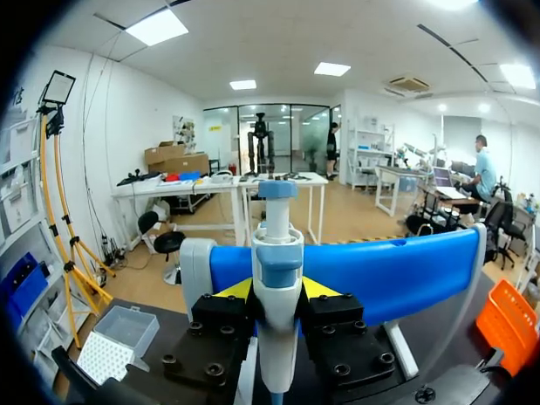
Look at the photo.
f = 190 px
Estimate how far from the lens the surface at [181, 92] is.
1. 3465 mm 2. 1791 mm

1

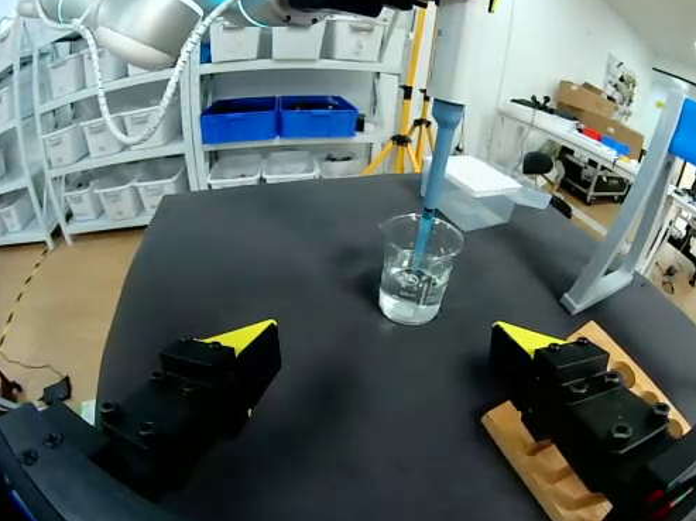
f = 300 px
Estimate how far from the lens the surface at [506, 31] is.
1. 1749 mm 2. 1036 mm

1

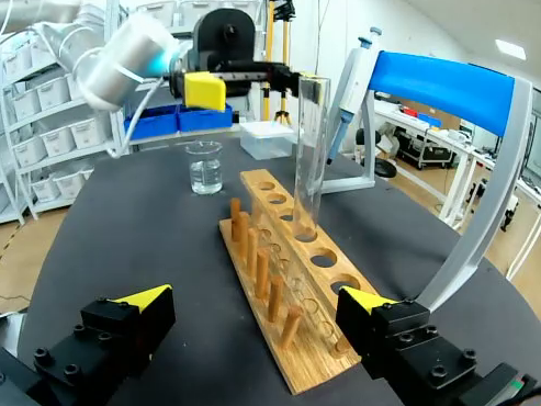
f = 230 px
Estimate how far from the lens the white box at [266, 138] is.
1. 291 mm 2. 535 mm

2

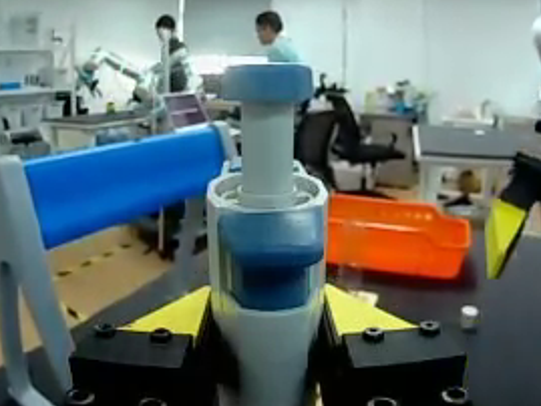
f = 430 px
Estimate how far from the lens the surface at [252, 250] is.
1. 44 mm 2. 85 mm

2

